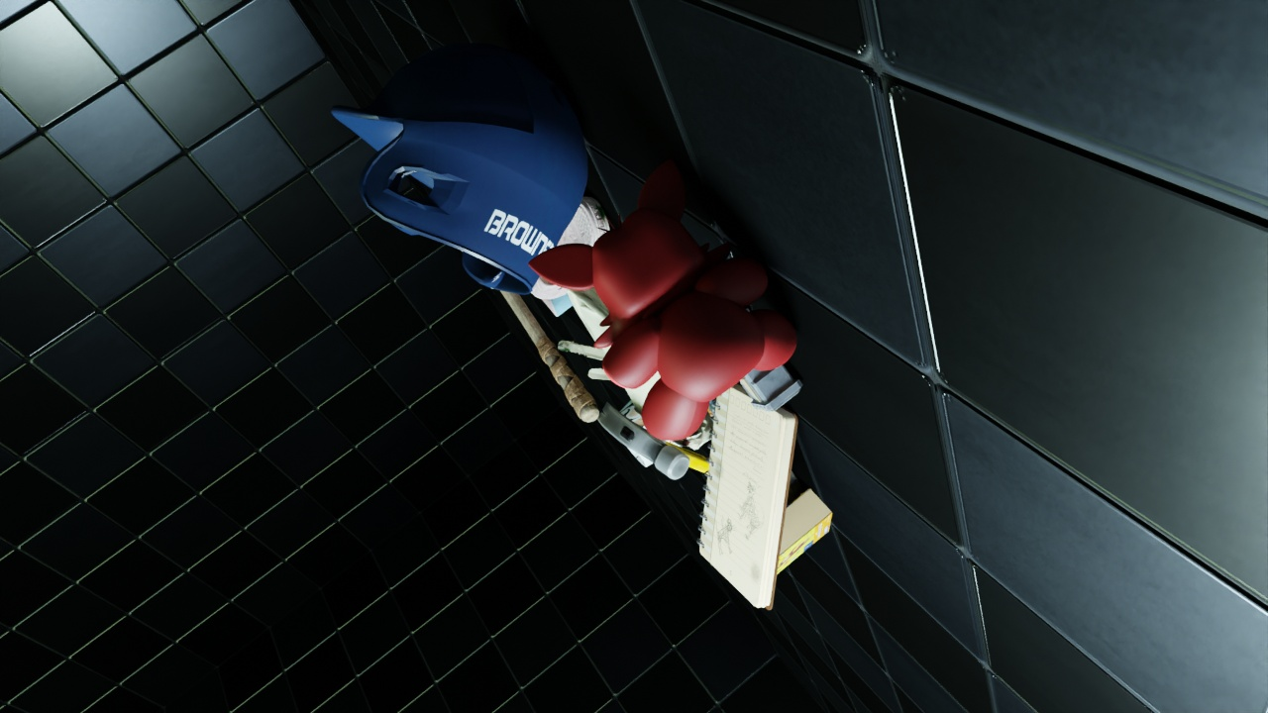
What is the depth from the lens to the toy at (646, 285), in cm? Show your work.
Edges: (645, 179), (782, 367)
Physical size across the view ≈ 19.6 cm
Apparent size = √((782 − 645)² + (367 − 179)²) = 233 px
Focal length ≈ 910 px
Depth = focal length × physical size ÷ apparent size = 910 × 19.6 ÷ 233 = 76.5 cm
